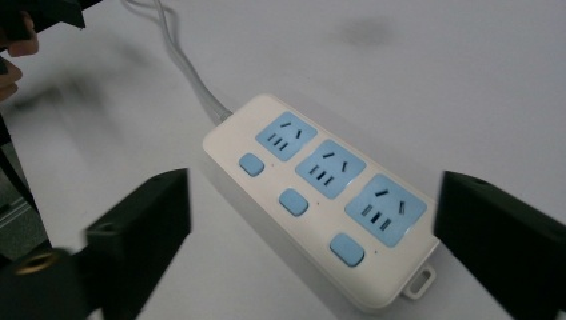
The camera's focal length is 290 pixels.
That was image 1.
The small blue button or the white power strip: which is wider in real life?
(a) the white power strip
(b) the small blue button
a
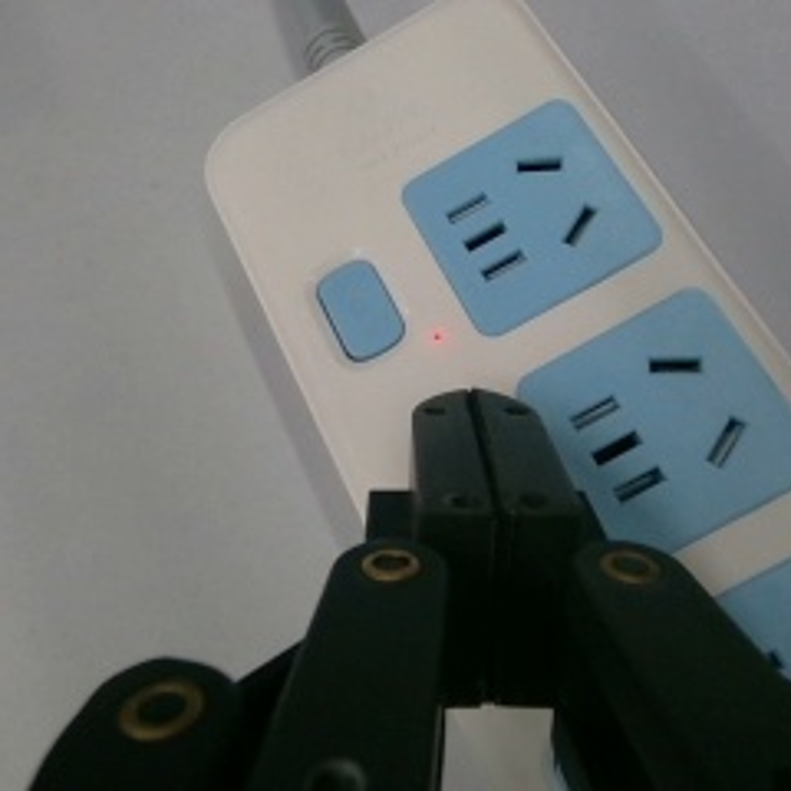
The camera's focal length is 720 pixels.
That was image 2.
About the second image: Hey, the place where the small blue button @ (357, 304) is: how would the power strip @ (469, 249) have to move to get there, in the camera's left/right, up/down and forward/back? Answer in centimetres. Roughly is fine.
left 2 cm, down 1 cm and forward 0 cm
